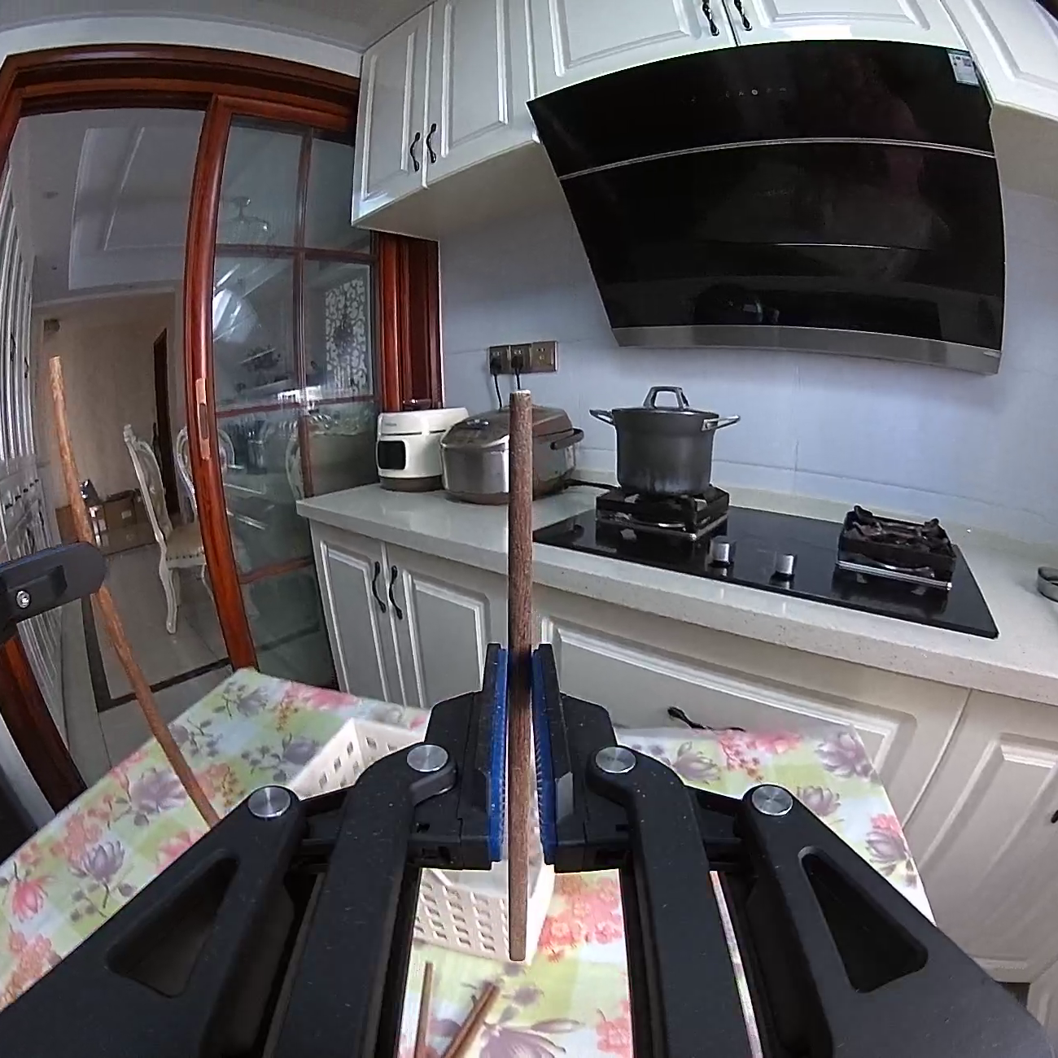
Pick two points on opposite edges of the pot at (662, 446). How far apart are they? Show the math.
Physical size: about 25.6 cm
Edge pixels: (590, 410), (711, 466)
Size in pixels = sqrt((711 - 590)^2 + (466 - 410)^2) = 133 px
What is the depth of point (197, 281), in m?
1.042
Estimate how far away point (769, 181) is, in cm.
65.4
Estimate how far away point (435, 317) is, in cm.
161.5
